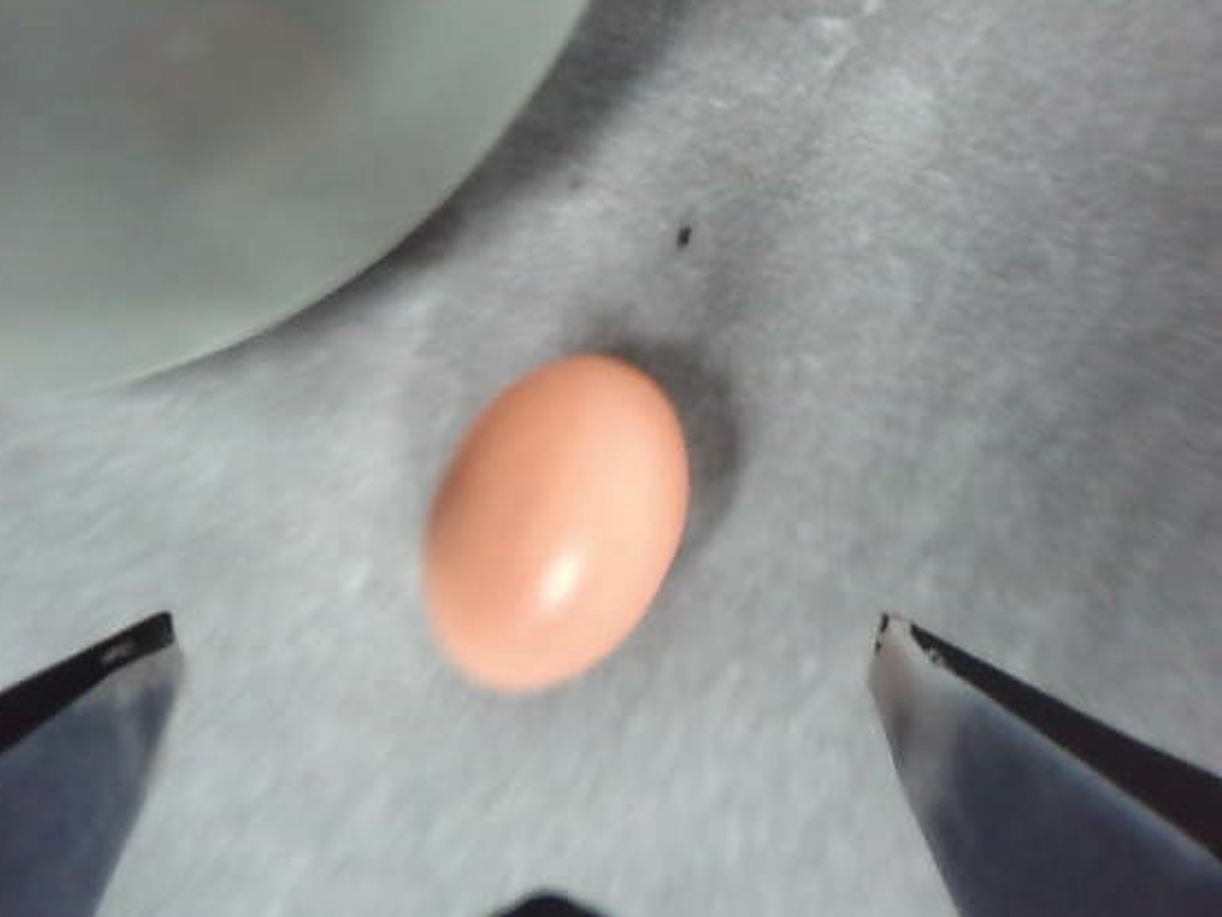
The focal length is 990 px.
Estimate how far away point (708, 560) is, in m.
0.193
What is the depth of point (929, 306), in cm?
19.0
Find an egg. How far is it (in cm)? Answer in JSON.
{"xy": [555, 522], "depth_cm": 16.3}
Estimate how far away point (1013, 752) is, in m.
0.102
